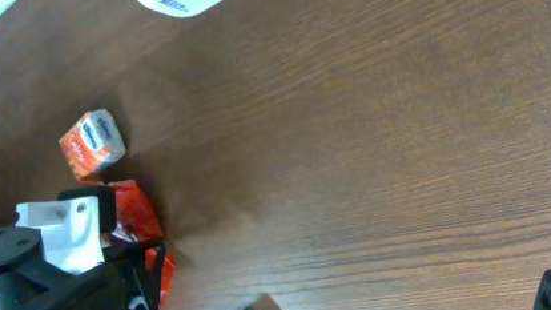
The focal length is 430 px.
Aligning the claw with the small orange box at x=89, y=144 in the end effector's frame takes 259 millimetres left and 133 millimetres down.
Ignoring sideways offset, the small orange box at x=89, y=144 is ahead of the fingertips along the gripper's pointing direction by 342 millimetres.
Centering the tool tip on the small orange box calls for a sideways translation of 259 millimetres left.
